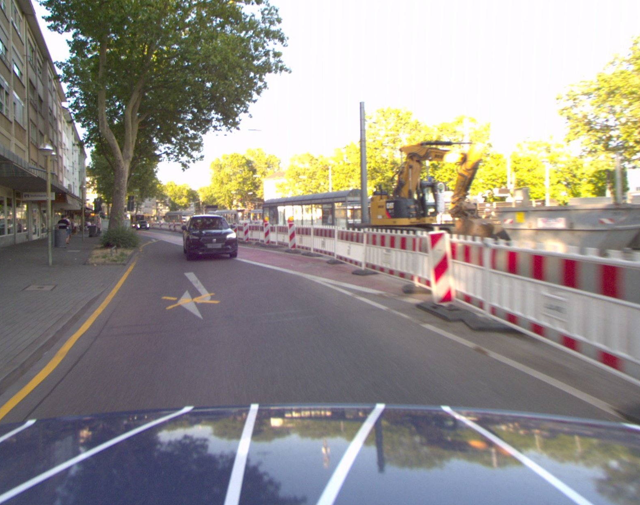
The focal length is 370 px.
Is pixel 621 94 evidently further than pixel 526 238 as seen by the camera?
Yes

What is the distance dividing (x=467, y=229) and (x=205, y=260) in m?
9.70

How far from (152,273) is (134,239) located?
6.71 m

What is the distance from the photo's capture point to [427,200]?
17.5 metres

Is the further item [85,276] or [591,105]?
[591,105]

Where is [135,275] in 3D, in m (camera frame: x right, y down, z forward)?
(-5.53, 0.71, 10.36)

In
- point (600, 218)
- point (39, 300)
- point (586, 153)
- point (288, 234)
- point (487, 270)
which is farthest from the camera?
point (586, 153)

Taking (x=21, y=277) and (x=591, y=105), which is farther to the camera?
(x=591, y=105)

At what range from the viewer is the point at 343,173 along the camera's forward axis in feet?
251

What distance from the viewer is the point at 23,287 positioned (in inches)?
307

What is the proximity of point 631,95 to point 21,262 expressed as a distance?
41.9 metres

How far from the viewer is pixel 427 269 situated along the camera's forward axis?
5.68 m

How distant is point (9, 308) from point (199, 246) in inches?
258

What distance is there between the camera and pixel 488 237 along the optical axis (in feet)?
50.0

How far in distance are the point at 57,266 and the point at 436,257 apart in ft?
38.5

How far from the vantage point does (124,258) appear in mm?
13372

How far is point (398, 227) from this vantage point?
17.7 meters

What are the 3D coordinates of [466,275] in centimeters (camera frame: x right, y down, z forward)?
(189, 27, 548)

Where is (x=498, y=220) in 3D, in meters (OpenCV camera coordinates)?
(5.88, -1.17, 13.97)

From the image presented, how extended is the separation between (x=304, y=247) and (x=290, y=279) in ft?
15.9

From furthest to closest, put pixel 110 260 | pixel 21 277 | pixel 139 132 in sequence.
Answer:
pixel 139 132 → pixel 110 260 → pixel 21 277

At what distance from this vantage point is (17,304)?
6.24 m

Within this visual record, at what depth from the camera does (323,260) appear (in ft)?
42.1
